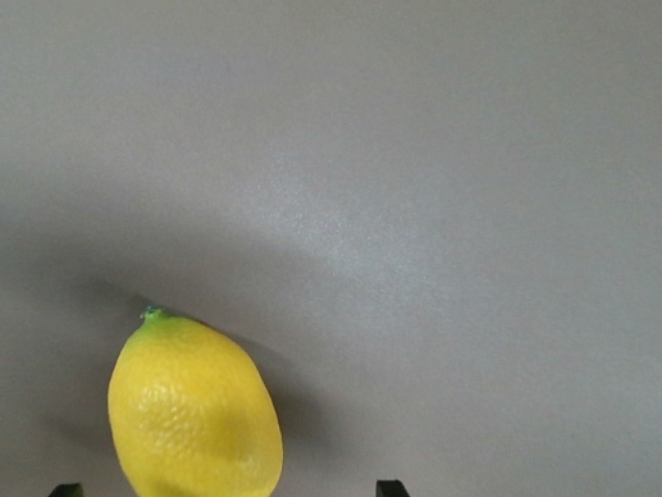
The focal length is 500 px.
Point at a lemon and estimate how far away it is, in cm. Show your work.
Pixel: (193, 422)
Opposite edges: (108, 385), (279, 470)
Apparent size = sqrt((279 - 108)**2 + (470 - 385)**2) = 191 px
Real size ~ 7.4 cm
Depth = focal length * real size / apparent size = 500 * 7.4 / 191 = 19.4 cm
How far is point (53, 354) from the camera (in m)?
0.223
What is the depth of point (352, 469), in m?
0.231
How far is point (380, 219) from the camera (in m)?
0.220
